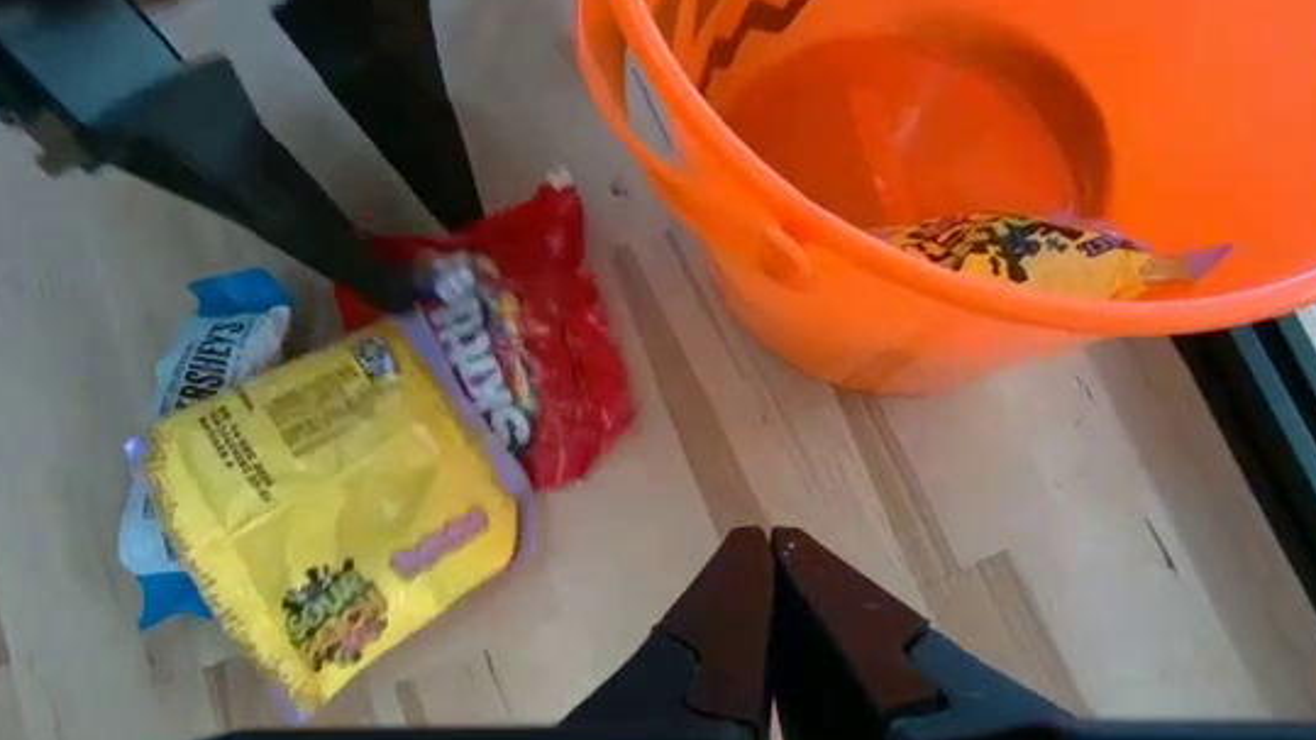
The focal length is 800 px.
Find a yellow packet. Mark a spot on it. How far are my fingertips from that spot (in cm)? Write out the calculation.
Where the fingertips would meet: at (779, 560), depth ~ 10.9 cm
Yellow packet: at (335, 499), depth ~ 18.5 cm
Ahead = object depth - fingertip depth = 18.5 - 10.9 = 7.6 cm
Right of the fingertips ~ -9.6 cm
Down from the fingertips ~ -0.1 cm
Distance = sqrt(ahead**2 + right**2 + down**2) = sqrt(7.6**2 + (-9.6)**2 + (-0.1)**2) = 12.2 cm
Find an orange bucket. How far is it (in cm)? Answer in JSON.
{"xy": [1214, 116], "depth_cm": 17.2}
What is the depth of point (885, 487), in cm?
21.3
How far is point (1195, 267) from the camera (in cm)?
15.3
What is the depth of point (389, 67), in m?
0.184
